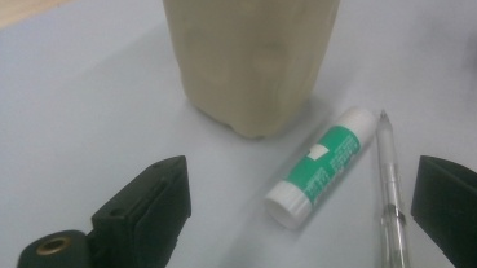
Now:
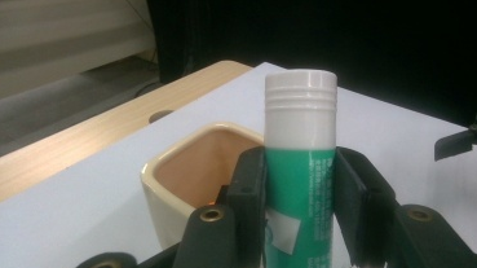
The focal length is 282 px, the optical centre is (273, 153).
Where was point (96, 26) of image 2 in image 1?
out of view
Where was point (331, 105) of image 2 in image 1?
moved
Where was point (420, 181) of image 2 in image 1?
[460, 44]
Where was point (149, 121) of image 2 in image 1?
out of view
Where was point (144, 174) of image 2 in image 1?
out of view
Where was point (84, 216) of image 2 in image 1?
[88, 52]
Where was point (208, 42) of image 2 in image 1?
out of view
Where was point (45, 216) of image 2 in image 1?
[44, 49]
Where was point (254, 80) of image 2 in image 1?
out of view
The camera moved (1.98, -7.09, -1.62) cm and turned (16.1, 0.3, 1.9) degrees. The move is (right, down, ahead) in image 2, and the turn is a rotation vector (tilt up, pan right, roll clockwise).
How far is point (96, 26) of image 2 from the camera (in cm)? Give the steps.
Same point in image 1: out of view, so can't triangulate
Depth ~ 138.4 cm
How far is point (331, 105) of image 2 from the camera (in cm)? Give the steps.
Same point in image 1: it moved, so can't triangulate
Depth ~ 8.6 cm
